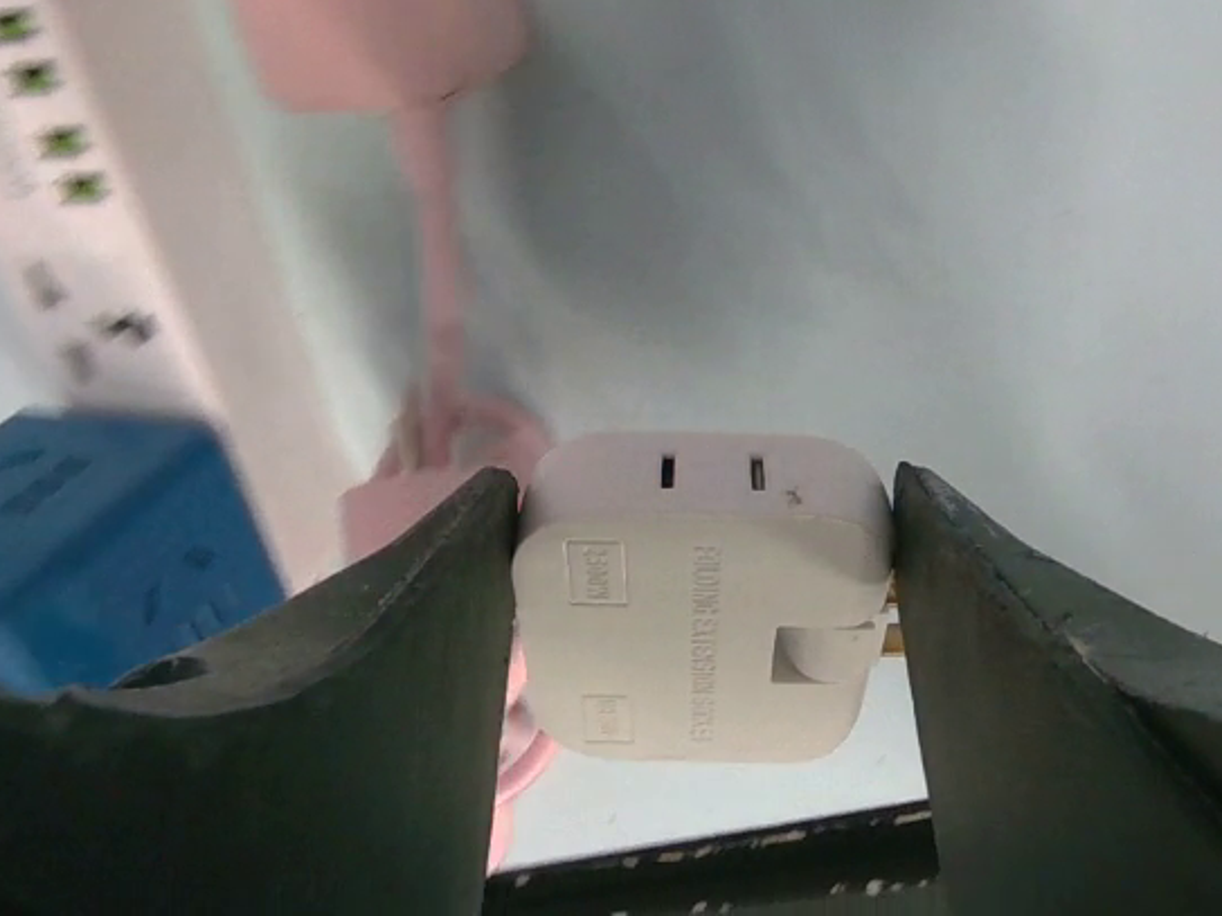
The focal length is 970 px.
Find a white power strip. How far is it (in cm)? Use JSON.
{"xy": [34, 25], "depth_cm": 17.7}
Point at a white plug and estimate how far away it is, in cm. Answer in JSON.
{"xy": [703, 557], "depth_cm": 13.8}
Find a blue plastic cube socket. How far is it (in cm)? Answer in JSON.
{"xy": [59, 557], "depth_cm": 18.0}
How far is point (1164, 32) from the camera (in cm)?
15.1
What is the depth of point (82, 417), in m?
0.221
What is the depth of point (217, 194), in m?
0.210
